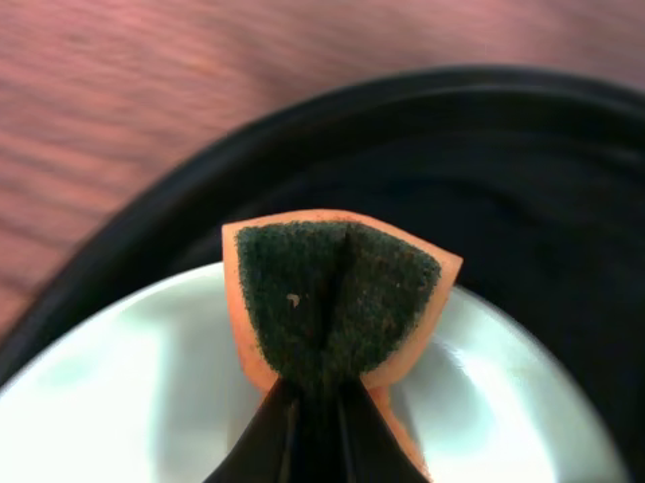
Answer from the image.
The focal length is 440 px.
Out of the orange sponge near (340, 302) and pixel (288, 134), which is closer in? The orange sponge near (340, 302)
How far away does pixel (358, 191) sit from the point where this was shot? Roughly 0.15m
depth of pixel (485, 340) Roughly 0.14m
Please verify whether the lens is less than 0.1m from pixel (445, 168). No
